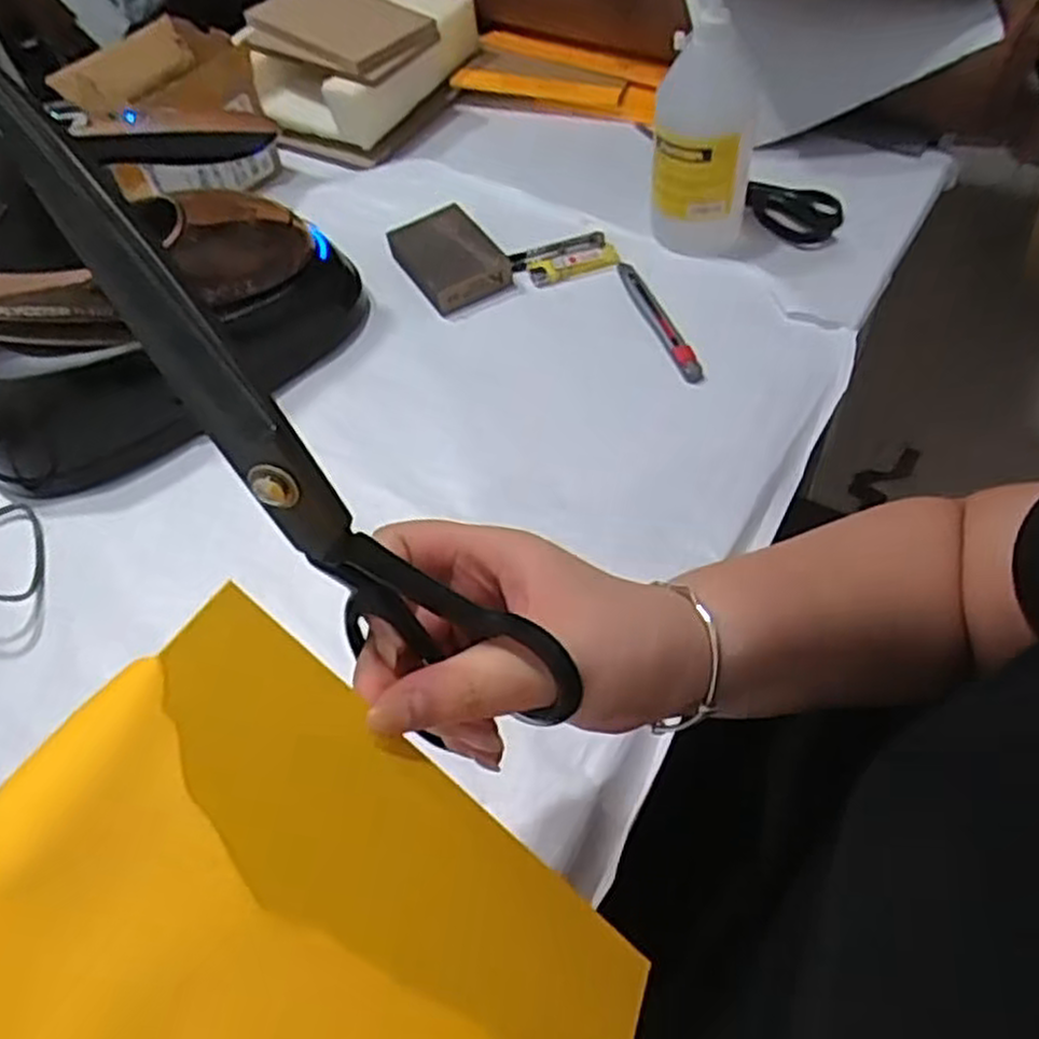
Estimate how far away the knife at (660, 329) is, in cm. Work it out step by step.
Edges: (620, 261), (700, 383)
Real span across the line of sight ~ 11.4 cm
Span in pixels = sqrt((700 - 620)**2 + (383 - 261)**2) = 146 px
Focal length ~ 820 px
Depth = focal length * real span / span in pixels = 820 * 11.4 / 146 = 64.0 cm
